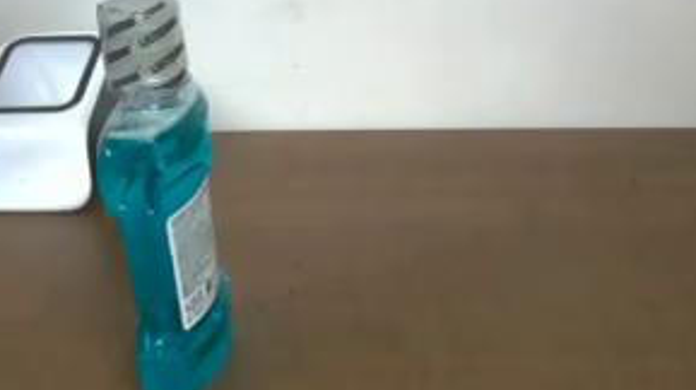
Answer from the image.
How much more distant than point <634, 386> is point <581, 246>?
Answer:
10.9 cm.
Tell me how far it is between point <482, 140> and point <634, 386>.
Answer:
28.3 cm.
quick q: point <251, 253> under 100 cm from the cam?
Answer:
Yes.
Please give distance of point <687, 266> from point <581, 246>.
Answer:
5.8 cm.
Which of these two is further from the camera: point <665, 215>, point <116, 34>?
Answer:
Point <665, 215>.
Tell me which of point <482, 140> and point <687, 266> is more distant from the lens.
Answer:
Point <482, 140>.
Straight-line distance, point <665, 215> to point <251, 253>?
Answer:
25.9 cm.
